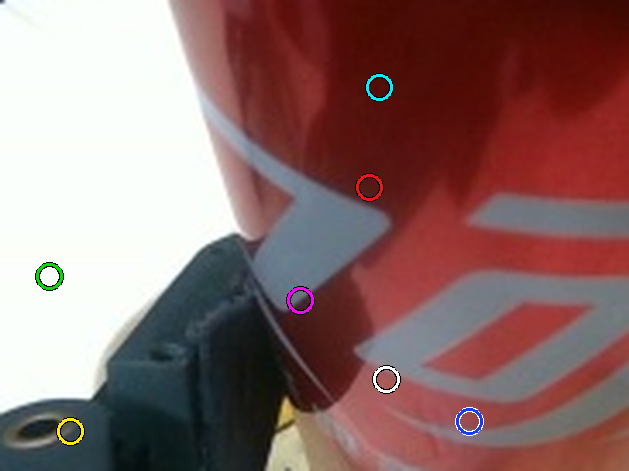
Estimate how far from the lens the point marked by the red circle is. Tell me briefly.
4.9 cm.

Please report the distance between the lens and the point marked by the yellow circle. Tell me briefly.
Maybe 6.8 cm.

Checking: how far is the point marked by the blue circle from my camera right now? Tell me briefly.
Depth: 6.4 cm.

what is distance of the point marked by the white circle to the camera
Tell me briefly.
The point marked by the white circle sits about 6.4 cm away.

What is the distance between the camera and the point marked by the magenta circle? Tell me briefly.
Depth: 6.5 cm.

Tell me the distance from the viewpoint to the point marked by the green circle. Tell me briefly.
35.5 cm, roughly.

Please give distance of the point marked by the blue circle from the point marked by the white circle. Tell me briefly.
Best guess: 0.8 cm.

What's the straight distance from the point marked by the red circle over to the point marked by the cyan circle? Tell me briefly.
roughly 0.8 cm

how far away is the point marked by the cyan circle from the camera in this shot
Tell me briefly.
That's 4.3 cm.

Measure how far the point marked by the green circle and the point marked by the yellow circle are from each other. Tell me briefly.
Roughly 30.3 cm in a straight line.

